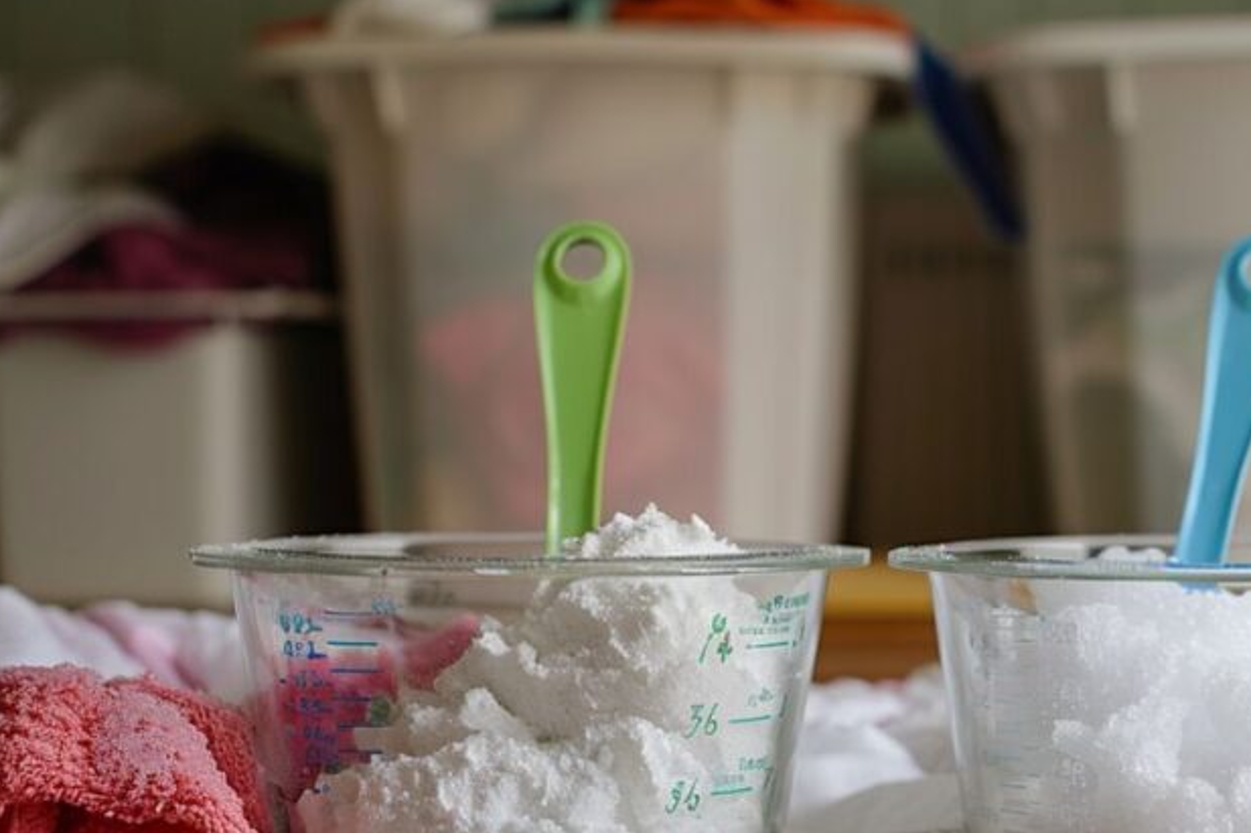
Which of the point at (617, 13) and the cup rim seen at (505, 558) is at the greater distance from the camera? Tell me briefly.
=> It's the point at (617, 13).
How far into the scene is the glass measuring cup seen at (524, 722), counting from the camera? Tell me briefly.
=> Somewhere near 30.7 inches.
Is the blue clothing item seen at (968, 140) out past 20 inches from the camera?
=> yes
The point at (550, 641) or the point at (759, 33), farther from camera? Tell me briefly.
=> The point at (759, 33) is further away.
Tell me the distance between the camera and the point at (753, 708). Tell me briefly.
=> I'd say 31.4 inches.
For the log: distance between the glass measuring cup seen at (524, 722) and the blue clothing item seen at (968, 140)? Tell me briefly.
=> approx 28.5 inches
